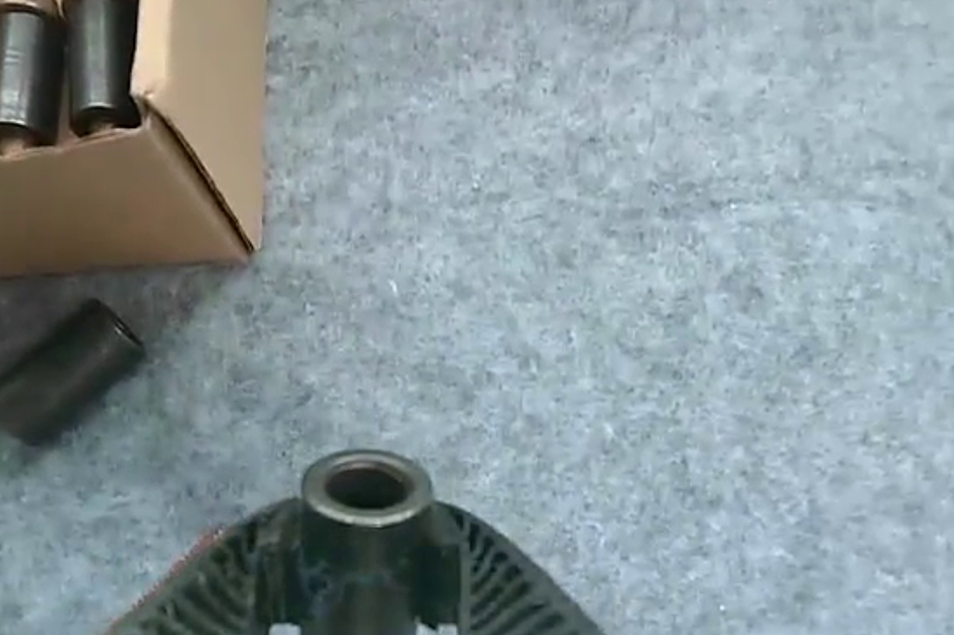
Give me the width of the loose black sleeve near (61,372), please. [centimeters] 1.9
Depth estimate for the loose black sleeve near (61,372), please. [centimeters] 18.0
Depth estimate for the cardboard box near (61,198), please. [centimeters] 15.6
